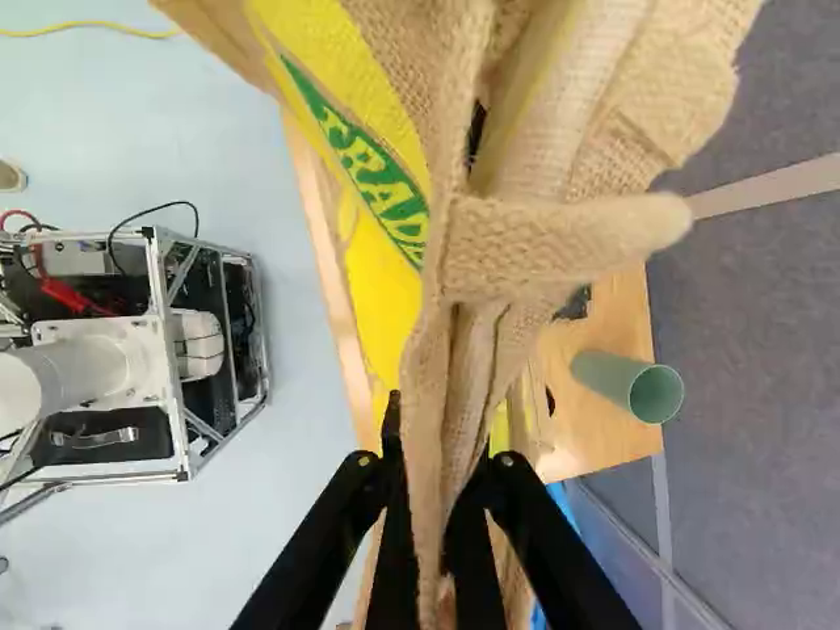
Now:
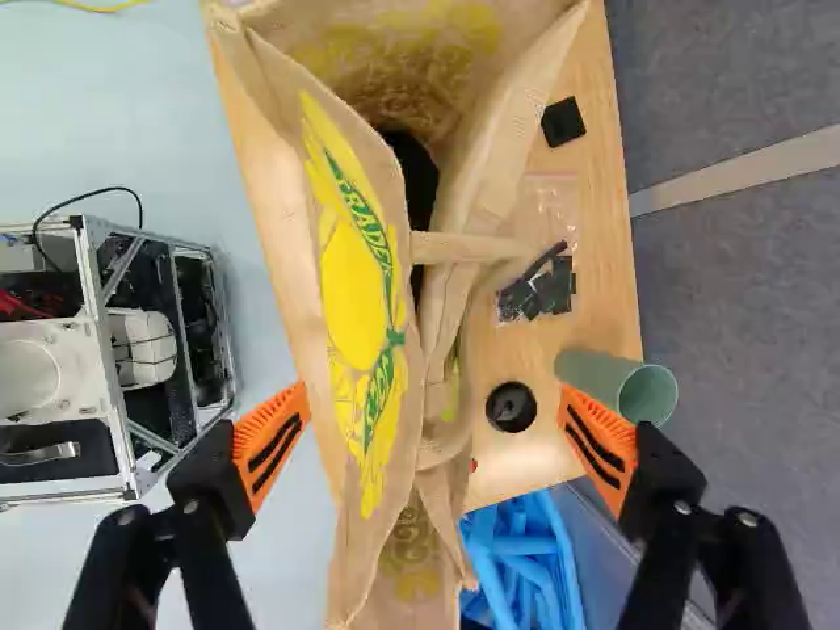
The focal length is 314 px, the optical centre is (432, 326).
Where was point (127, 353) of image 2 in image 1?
[183, 349]
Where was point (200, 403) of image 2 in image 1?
[239, 397]
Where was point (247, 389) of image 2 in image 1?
[277, 386]
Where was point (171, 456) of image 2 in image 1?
[216, 443]
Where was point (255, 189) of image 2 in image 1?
[313, 208]
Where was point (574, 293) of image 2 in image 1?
[589, 300]
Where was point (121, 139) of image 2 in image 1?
[170, 154]
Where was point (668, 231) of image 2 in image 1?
[677, 245]
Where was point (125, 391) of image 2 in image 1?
[182, 383]
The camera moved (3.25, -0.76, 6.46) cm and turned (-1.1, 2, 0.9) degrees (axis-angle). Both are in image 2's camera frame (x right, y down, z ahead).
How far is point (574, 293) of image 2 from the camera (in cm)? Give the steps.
Same point in image 1: (589, 300)
Lens distortion: small
With the camera's turn undone = (589, 300) rotated by (1.1, -2, -0.9) degrees = (575, 292)
Disparity in x = 575 - 574 = 1 px, too small to triangulate
Depth by eye ≈ 55.4 cm
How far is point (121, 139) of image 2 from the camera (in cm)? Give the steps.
Same point in image 1: (170, 154)
Lens distortion: too large to triangulate
Depth by eye ≈ 96.7 cm
